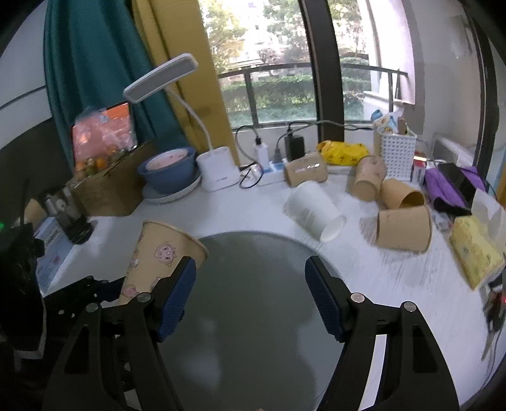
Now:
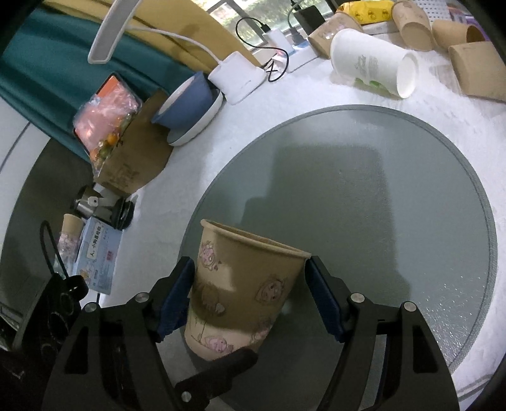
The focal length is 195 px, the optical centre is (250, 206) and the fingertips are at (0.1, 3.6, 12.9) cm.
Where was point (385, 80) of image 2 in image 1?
[315, 230]
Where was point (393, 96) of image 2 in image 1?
[317, 240]
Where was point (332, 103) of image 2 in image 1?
[275, 230]
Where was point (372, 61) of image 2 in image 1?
[311, 215]
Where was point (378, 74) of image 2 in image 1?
[312, 225]
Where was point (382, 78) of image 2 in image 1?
[313, 228]
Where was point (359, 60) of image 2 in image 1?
[304, 210]
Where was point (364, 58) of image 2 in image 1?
[307, 211]
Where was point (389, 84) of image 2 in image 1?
[316, 233]
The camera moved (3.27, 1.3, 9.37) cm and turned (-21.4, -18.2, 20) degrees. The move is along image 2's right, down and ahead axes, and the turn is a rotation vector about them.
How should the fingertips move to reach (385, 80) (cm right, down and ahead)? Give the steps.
In image 1: (315, 230)
Lens distortion: too large to triangulate
Depth ≈ 11.9 cm
Right of the camera ≈ 12.7 cm
Down from the camera ≈ -11.9 cm
From the fingertips = (right, down, depth) - fingertips = (12.7, -11.9, 11.9) - (0.1, 3.6, 12.9) = (12.6, -15.5, -1.0) cm
Between the fingers? no
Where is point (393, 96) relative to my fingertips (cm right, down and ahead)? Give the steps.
In image 1: (317, 240)
Lens distortion: too large to triangulate
Depth ≈ 13.7 cm
Right of the camera ≈ 15.1 cm
Down from the camera ≈ -11.6 cm
From the fingertips = (right, down, depth) - fingertips = (15.1, -11.6, 13.7) - (0.1, 3.6, 12.9) = (15.0, -15.2, 0.8) cm
Between the fingers? no
